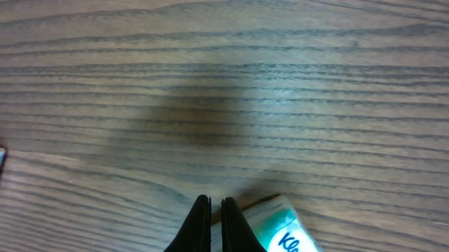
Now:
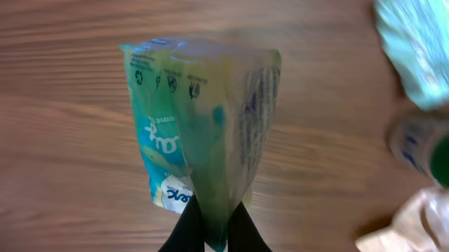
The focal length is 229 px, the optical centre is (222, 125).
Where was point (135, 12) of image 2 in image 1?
[320, 25]
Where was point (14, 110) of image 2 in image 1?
[48, 185]
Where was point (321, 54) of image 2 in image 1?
out of view
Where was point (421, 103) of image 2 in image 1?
out of view
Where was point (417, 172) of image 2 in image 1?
out of view
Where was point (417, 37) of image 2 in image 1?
out of view
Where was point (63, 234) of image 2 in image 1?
out of view
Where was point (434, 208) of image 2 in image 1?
out of view
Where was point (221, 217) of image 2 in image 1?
moved
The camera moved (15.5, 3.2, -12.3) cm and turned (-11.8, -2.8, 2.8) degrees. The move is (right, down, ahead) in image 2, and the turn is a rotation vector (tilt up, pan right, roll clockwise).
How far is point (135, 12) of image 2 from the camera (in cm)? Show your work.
Same point in image 1: (320, 25)
Lens distortion: small
With the camera's turn undone = (320, 25) rotated by (11.8, 2.8, -2.8) degrees = (340, -47)
Parallax in x = 340 - 135 = 205 px
Pixels from centre = 340 - 222 = 118 px
Depth = (focal length · move right - pixels from centre · move ahead) / parallax = (229 · 15.5 - 118 · (-12.3)) / 205 = (3549.5 - (-1451.4)) / 205 = 5000.9 / 205 = 24.4 cm
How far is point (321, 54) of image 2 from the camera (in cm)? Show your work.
Same point in image 1: out of view, so can't triangulate
Depth ≈ 24.0 cm
